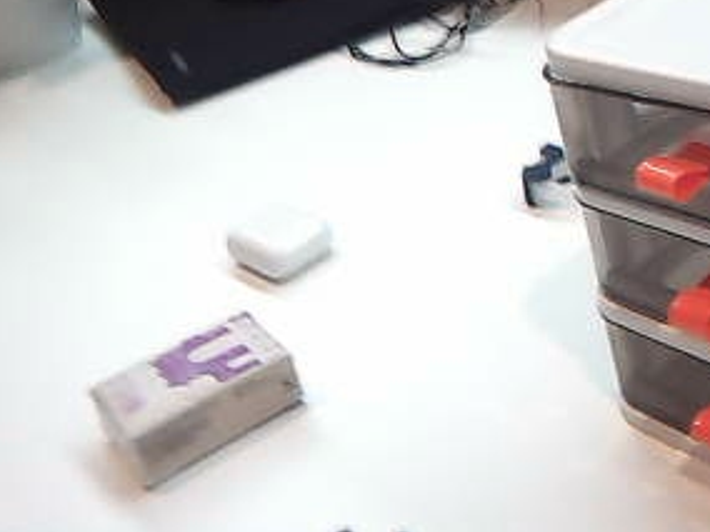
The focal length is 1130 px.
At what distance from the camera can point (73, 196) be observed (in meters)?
0.775

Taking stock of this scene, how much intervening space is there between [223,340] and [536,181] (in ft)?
0.616

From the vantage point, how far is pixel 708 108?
31.9 centimetres

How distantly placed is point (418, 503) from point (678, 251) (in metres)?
0.143

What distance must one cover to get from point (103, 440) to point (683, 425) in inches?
10.06

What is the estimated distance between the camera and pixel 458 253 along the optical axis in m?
0.581

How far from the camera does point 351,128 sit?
2.463 ft

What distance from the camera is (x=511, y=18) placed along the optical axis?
2.778 feet

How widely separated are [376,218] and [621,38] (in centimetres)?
29.3

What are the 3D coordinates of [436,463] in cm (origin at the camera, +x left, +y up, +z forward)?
(-3.2, -7.7, 45.4)

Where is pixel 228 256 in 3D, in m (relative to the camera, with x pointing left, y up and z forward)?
(0.069, 0.006, 0.646)

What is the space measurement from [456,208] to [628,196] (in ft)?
0.817

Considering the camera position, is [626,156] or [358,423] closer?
[626,156]

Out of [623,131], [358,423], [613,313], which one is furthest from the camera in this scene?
[358,423]

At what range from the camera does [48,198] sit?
2.565 feet

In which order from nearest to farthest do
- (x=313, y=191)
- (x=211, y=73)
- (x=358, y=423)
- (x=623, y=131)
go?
(x=623, y=131) < (x=358, y=423) < (x=313, y=191) < (x=211, y=73)

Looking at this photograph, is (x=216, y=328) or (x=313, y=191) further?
(x=313, y=191)

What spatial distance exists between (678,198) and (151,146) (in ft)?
1.789

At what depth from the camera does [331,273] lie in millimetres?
599

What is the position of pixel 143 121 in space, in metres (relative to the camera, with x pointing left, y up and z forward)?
(0.157, 0.109, 0.862)

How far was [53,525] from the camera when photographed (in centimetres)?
48.8

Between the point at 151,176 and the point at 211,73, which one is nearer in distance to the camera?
the point at 151,176

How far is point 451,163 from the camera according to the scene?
0.669 m
